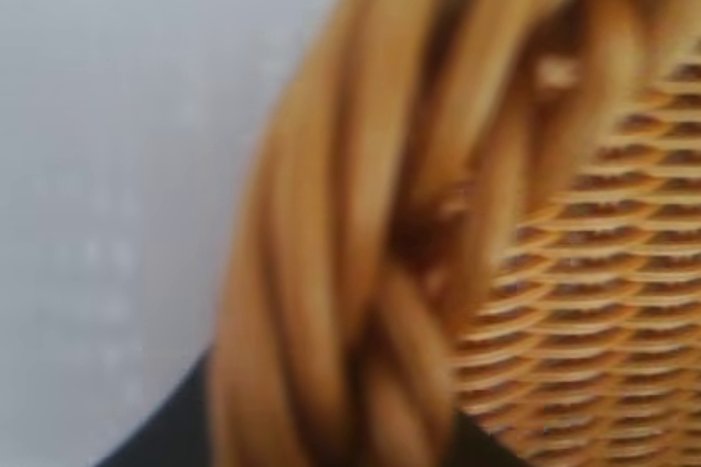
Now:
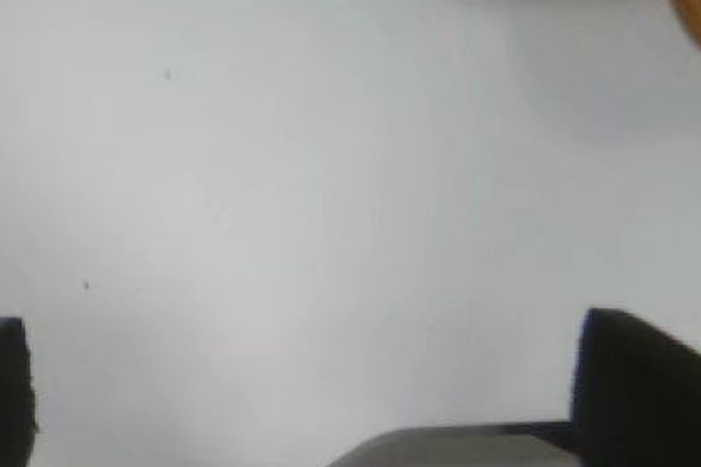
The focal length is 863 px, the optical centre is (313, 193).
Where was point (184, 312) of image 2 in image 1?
out of view
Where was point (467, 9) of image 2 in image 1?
out of view
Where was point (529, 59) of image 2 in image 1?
out of view
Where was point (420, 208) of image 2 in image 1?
out of view
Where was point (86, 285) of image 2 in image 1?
out of view
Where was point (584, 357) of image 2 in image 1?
on the gripper
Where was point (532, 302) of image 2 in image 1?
out of view
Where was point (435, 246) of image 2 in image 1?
out of view
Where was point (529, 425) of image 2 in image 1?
out of view
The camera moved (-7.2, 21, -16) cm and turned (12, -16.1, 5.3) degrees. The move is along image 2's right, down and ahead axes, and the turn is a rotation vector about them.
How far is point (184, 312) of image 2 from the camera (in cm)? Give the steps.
In image 1: out of view, so can't triangulate
Estimated depth ≈ 34.4 cm
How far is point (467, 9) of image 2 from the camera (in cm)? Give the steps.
In image 1: out of view, so can't triangulate
Estimated depth ≈ 33.1 cm
